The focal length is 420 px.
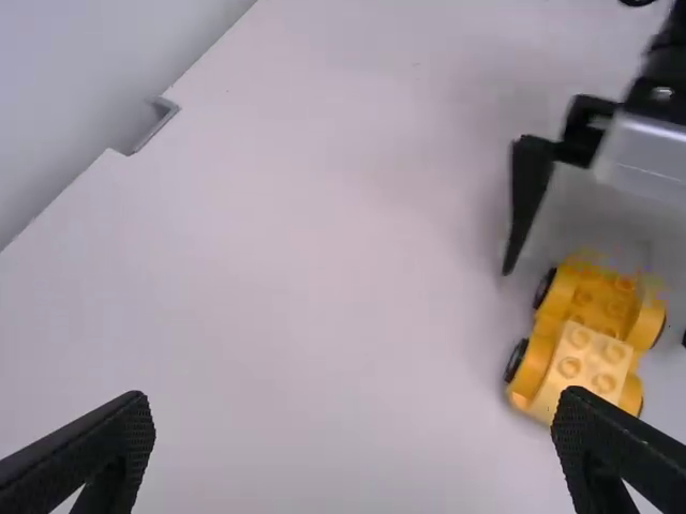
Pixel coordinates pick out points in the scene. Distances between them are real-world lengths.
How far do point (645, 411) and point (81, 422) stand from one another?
0.259 metres

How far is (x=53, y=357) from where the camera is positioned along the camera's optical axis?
283 mm

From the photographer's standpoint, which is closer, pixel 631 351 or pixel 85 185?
pixel 631 351

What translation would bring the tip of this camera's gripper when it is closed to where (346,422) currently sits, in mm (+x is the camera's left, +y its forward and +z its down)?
(4, 145, 58)

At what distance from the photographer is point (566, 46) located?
35.0 cm

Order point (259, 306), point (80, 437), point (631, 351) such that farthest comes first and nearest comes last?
1. point (259, 306)
2. point (631, 351)
3. point (80, 437)

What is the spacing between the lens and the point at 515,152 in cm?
21.3

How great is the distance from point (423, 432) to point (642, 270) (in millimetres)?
168

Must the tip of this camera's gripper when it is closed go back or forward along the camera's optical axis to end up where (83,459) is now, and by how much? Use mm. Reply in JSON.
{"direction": "back", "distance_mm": 24}

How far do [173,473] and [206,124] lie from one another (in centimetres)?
27.4

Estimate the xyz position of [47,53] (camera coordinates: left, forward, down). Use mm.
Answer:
(237, 322, -162)

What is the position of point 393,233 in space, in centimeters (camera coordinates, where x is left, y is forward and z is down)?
(-2.9, 29.1, -1.9)

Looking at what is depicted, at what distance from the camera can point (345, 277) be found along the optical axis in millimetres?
280

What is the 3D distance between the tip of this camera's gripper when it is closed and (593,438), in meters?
0.048

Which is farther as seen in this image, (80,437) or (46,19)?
(46,19)

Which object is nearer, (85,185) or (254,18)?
(85,185)

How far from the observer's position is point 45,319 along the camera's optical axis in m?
0.297

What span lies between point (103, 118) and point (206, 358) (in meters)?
0.259

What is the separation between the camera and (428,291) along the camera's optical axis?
26.9 cm

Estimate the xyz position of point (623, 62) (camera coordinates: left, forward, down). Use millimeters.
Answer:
(-218, 334, -160)

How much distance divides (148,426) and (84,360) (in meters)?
0.229

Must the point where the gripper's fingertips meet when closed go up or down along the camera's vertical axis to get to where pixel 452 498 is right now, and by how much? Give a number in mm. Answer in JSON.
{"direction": "down", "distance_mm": 90}

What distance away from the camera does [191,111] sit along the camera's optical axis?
0.375m

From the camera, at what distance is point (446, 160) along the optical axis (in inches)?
12.31

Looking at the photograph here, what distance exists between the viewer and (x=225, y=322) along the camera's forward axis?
0.277 meters

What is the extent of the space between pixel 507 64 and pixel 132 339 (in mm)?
361

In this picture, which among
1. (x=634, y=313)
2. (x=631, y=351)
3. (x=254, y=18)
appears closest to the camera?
(x=631, y=351)
